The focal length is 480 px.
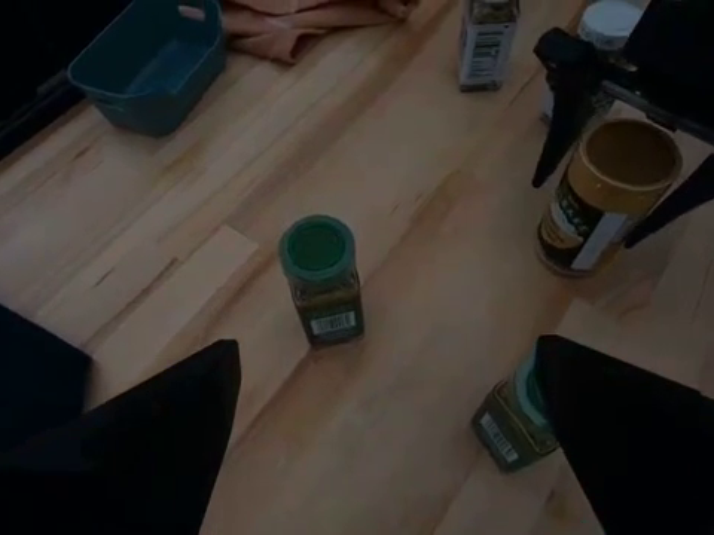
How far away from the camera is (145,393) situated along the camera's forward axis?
2.83 inches

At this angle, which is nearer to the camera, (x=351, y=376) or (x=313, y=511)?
(x=313, y=511)

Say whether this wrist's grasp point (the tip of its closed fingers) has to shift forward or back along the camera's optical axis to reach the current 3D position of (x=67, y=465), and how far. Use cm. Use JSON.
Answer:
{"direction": "back", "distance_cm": 6.0}

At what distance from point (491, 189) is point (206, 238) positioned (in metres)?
0.25

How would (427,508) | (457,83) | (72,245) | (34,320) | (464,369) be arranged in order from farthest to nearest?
(457,83) → (72,245) → (34,320) → (464,369) → (427,508)

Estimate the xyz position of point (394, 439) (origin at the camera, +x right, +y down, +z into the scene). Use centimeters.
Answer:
(2.6, 11.8, 32.9)

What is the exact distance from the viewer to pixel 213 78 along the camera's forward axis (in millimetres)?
513

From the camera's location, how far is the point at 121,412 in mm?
66

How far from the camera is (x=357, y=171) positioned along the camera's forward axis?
445 millimetres

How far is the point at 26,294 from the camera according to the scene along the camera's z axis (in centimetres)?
39.9

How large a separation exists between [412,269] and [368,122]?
0.17m

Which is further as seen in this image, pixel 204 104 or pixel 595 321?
pixel 204 104

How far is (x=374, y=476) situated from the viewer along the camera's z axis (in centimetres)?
31.9

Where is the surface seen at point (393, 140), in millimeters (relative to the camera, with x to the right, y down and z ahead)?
(35, -121, 462)

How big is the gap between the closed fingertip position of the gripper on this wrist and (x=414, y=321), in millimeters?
265

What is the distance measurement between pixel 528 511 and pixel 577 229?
0.609 ft

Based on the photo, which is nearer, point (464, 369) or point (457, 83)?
point (464, 369)

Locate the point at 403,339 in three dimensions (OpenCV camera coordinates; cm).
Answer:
(3.5, 5.4, 36.4)

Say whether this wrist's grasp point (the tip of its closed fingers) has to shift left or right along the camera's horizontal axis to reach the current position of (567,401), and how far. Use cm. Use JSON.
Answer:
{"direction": "right", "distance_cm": 3.4}

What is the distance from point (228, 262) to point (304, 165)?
4.67 inches

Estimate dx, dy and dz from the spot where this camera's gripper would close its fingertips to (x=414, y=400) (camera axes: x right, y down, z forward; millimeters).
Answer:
(33, 74, 232)

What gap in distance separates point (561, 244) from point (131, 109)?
394 mm

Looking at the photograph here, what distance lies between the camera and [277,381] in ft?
1.16

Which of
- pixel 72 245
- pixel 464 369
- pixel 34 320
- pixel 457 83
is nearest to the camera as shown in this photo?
pixel 464 369

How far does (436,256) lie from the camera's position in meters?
0.40

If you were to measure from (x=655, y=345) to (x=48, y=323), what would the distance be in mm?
470

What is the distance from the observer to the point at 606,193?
0.29 m
